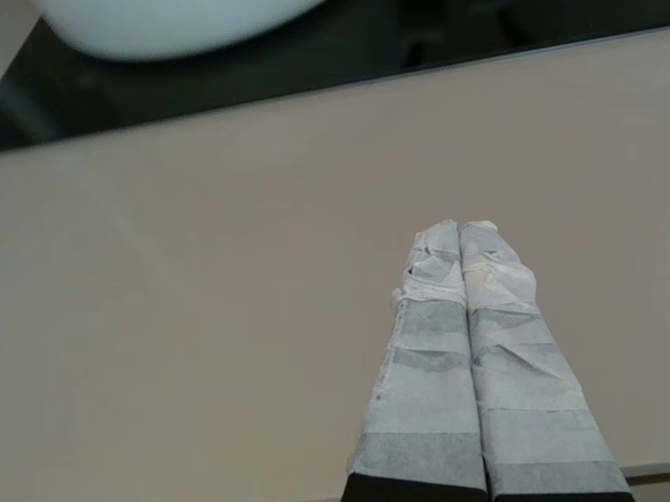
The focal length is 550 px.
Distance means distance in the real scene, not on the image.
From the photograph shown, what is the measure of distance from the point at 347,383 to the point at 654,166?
184 mm

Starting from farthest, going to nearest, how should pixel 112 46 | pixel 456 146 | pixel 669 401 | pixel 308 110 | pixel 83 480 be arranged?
pixel 112 46 → pixel 308 110 → pixel 456 146 → pixel 83 480 → pixel 669 401

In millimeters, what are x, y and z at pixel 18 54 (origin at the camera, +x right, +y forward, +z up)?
(-260, 498, 163)

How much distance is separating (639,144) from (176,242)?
25.3 centimetres

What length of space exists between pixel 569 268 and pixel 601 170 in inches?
2.47

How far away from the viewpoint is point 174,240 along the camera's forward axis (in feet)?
1.030

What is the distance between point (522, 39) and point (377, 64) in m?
0.095

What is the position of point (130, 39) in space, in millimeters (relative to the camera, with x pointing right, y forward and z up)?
(-146, 425, 154)

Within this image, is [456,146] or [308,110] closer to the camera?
[456,146]

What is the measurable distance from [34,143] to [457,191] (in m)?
0.304

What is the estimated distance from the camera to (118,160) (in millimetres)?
374

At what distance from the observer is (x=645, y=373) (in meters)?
0.195

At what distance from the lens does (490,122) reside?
11.89 inches

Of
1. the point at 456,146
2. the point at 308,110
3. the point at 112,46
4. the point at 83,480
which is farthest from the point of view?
the point at 112,46

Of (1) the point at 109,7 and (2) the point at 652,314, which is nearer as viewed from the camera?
(2) the point at 652,314

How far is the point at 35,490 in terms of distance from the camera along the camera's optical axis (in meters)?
0.244

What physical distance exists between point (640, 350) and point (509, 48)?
0.708 ft

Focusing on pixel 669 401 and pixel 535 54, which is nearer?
pixel 669 401

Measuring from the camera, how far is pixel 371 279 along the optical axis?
10.22 inches

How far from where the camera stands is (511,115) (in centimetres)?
30.0

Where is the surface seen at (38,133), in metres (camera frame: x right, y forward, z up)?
(-0.207, 0.418, 0.083)

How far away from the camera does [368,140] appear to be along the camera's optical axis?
12.58 inches

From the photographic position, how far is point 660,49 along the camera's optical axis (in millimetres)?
301
